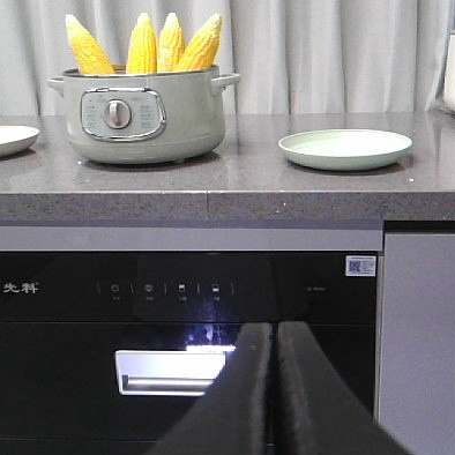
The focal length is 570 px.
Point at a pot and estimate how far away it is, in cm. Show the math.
Location: (156, 118)
Edges: (66, 116), (223, 114)
Span in the image = √((223 - 66)² + (116 - 114)²) = 157 px
True span ≈ 23.1 cm
Distance = focal length × true span / span in the image = 570 × 23.1 / 157 = 83.9 cm
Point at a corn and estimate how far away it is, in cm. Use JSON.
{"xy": [92, 60], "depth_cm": 89.4}
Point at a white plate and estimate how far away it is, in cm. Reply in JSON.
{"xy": [15, 141], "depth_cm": 93.3}
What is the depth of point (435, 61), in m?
1.254
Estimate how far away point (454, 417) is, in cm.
83.0
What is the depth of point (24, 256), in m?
0.795
